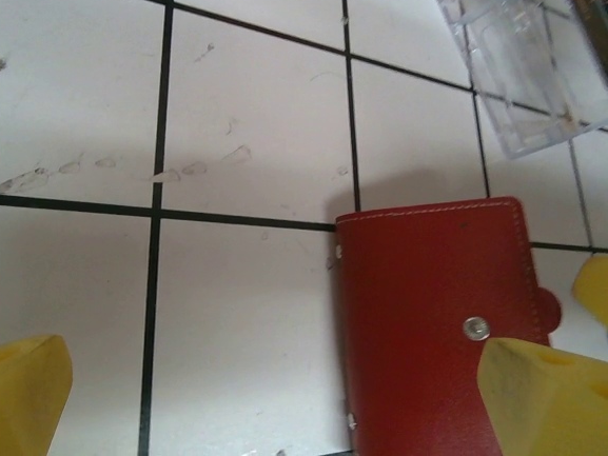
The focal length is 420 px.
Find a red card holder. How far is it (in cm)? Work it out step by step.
Pixel: (437, 277)
Edges: (345, 337), (558, 322)
Apparent size = sqrt((558 - 345)**2 + (337 - 322)**2) = 214 px
Actual size ~ 8.3 cm
Depth = focal length * actual size / apparent size = 420 * 8.3 / 214 = 16.3 cm
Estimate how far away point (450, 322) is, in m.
0.17
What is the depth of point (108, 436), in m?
0.14
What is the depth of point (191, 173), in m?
0.18
